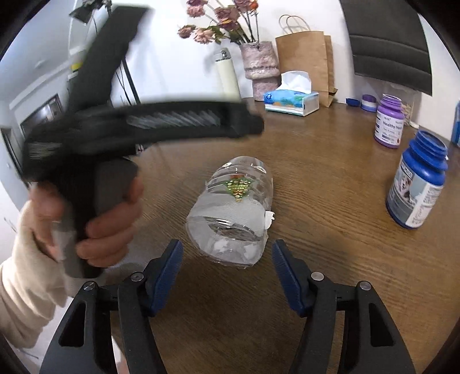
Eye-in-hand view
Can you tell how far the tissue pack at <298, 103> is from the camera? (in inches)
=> About 14.9 inches
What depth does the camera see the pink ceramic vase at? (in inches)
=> About 18.9 inches
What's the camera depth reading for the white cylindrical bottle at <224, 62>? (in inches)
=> About 19.3 inches
